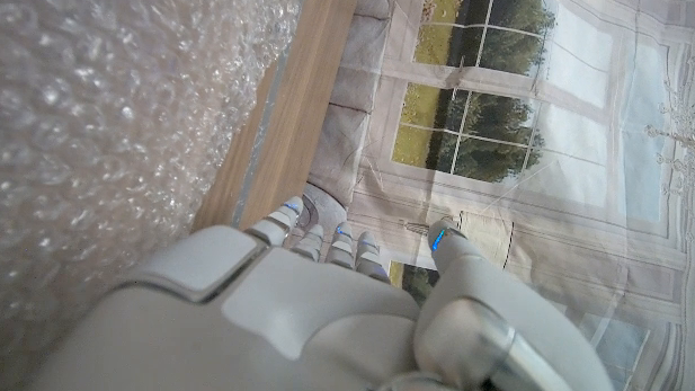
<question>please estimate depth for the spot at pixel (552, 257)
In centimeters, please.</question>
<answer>Maybe 46.7 centimeters.</answer>
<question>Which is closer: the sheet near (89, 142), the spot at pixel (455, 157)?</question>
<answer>The sheet near (89, 142) is nearer.</answer>
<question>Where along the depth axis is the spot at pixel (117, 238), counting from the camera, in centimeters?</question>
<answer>11.6 centimeters from the camera.</answer>
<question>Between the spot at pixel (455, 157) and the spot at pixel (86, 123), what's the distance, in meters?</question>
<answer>0.504 meters</answer>
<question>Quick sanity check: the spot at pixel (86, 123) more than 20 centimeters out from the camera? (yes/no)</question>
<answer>no</answer>
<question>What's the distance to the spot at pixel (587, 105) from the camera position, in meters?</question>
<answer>I'd estimate 0.482 meters.</answer>
